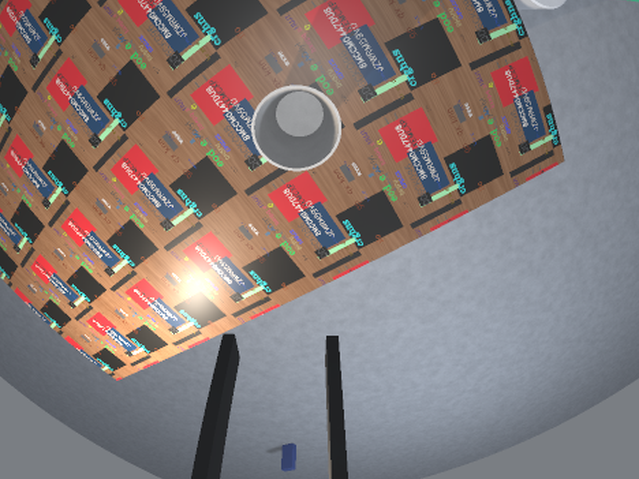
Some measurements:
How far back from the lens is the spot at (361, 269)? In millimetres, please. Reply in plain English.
Depth: 1678 mm.

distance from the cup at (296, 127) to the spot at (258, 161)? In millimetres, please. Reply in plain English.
Looks like 68 mm.

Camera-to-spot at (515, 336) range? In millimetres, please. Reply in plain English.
About 2009 mm from the camera.

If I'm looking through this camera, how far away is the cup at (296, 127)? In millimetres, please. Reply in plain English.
I'd say 405 mm.

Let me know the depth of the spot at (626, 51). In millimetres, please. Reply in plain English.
Maybe 1003 mm.

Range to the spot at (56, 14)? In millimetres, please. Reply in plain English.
296 mm or so.

